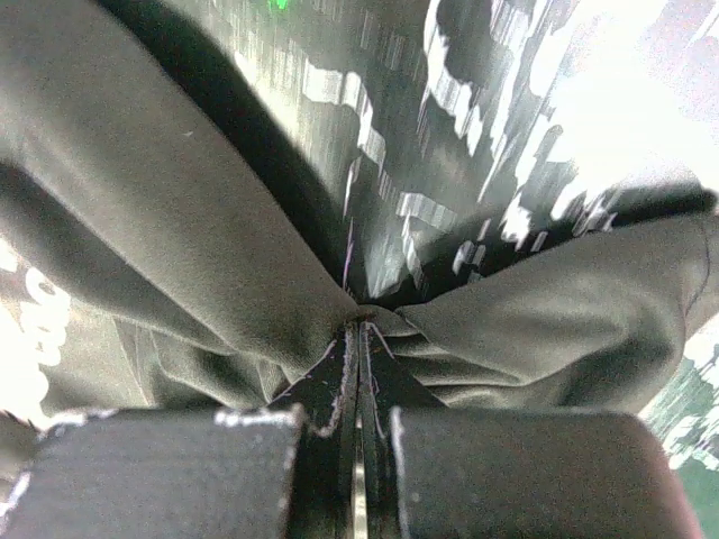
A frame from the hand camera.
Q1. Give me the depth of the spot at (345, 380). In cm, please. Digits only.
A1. 9.6

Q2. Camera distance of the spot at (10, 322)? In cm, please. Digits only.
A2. 16.7

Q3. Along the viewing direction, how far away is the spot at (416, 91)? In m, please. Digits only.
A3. 0.108

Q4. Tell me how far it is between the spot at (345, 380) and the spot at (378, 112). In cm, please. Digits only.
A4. 6.6

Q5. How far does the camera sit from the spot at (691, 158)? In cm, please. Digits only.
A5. 11.7

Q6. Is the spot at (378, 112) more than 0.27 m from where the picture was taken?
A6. no

